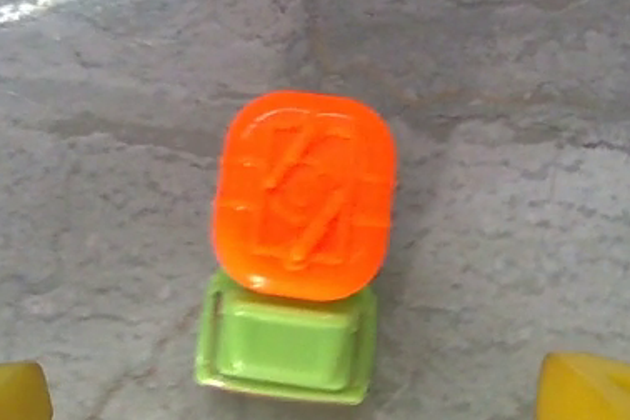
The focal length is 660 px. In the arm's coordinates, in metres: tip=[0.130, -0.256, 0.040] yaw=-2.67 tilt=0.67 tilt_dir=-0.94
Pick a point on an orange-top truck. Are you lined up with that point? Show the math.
Orange-top truck: pixel (302, 199)
Where the gripper would land if lowered straight down: (288, 392)
Gap right in the image ≈ 0.003 m
Gap up in the image ≈ 0.026 m
Image right, in the arm's axes = (cos(yaw), sin(yaw)) = (cos(-2.67), sin(-2.67)) = (-0.891, -0.454)
Image up, in the arm's axes = (-sin(yaw), cos(yaw)) = (0.454, -0.891)
Move = gap right × image right + gap up × image up = 0.003 × (-0.891, -0.454) + 0.026 × (0.454, -0.891) = (0.009, -0.025) m
Goal = tip + move = (0.130, -0.256) + (0.009, -0.025) = (0.139, -0.281) m
Distance to move = √(0.009² + (-0.025)²) = 0.027 m
Lined up (within 0.02 m)? 0.027 ≥ 0.02, so no
